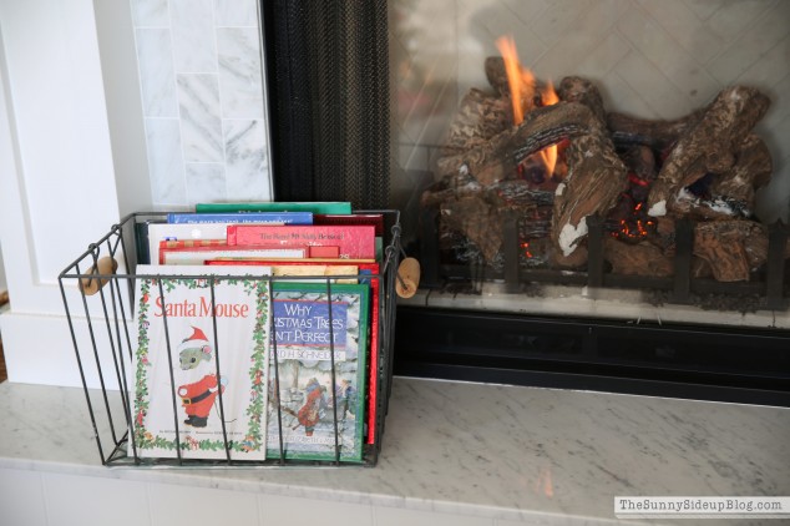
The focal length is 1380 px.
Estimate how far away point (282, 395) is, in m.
2.015
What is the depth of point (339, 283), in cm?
199.6
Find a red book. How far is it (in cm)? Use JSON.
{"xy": [308, 237], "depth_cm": 205.5}
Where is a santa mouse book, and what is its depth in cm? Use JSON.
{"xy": [199, 363], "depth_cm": 200.9}
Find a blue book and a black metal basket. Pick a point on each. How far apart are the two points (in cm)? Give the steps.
Blue book: pixel (242, 217), depth ≈ 209.3 cm
Black metal basket: pixel (116, 350), depth ≈ 223.2 cm
Gap in the image plane ≈ 30.3 cm
Depth gap = 223.2 − 209.3 = 13.9 cm
Distance = √(gap in the image plane² + depth gap²) = √(30.3² + 13.9²) = 33.3 cm
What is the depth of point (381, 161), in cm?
218.5
